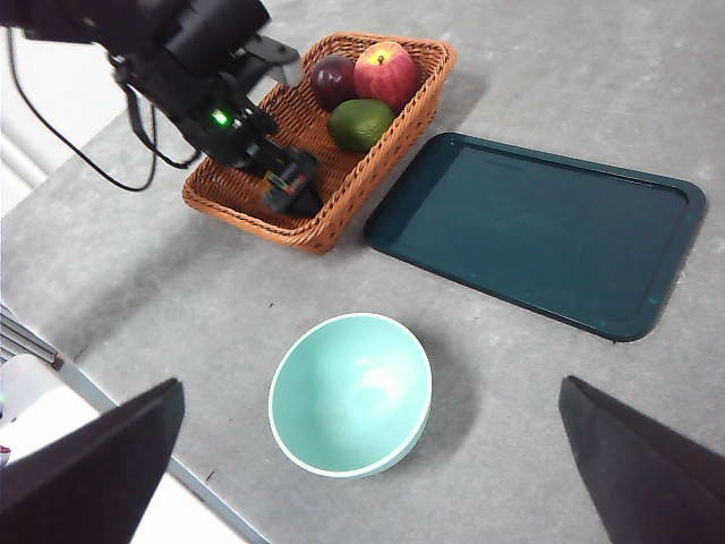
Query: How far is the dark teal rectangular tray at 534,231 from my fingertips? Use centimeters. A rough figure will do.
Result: 36 cm
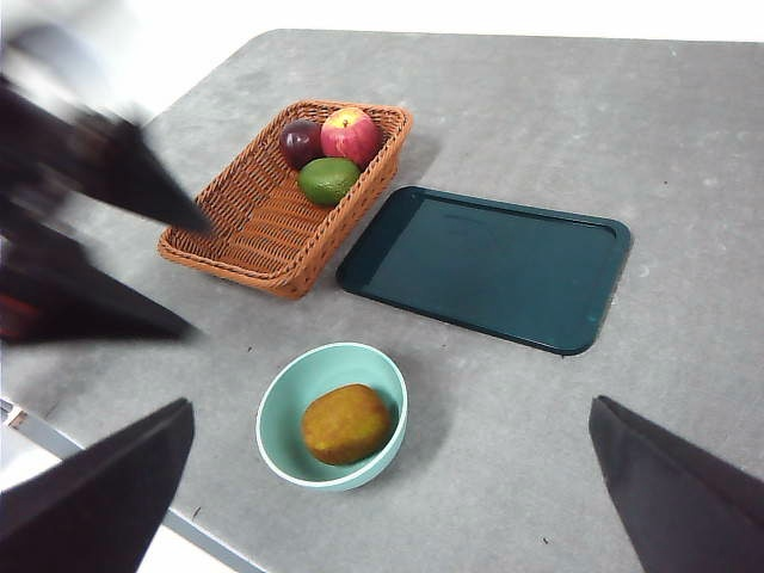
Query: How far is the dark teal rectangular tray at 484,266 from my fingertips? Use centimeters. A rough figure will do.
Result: 43 cm
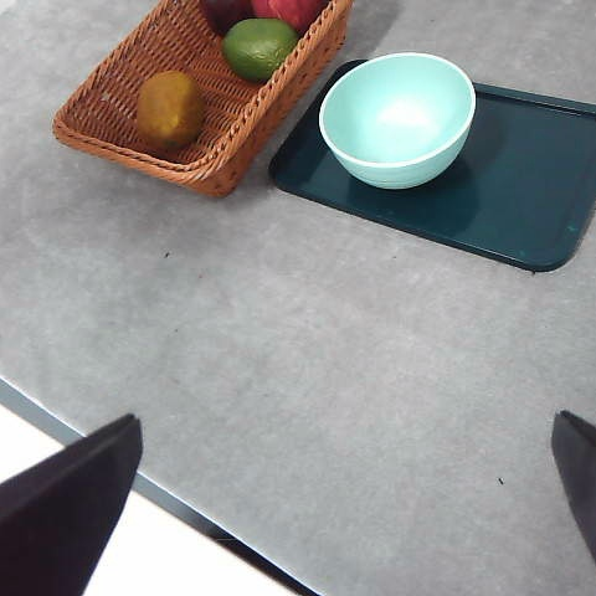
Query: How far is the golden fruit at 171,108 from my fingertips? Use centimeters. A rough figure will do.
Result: 44 cm
